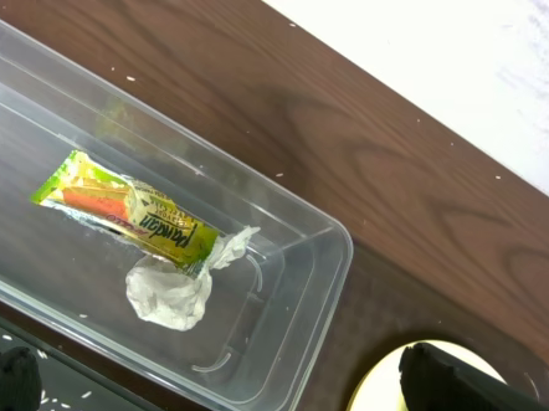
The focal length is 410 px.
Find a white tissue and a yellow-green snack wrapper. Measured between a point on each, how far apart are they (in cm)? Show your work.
White tissue: pixel (169, 296), depth ≈ 28.5 cm
Yellow-green snack wrapper: pixel (113, 203), depth ≈ 30.0 cm
Gap across the image ≈ 7.9 cm
Depth gap = 30.0 − 28.5 = 1.5 cm
Total distance = √(gap across the image² + depth gap²) = √(7.9² + 1.5²) = 8.0 cm
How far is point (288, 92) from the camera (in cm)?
40.7
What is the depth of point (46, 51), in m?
0.241
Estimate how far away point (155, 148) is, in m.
0.278
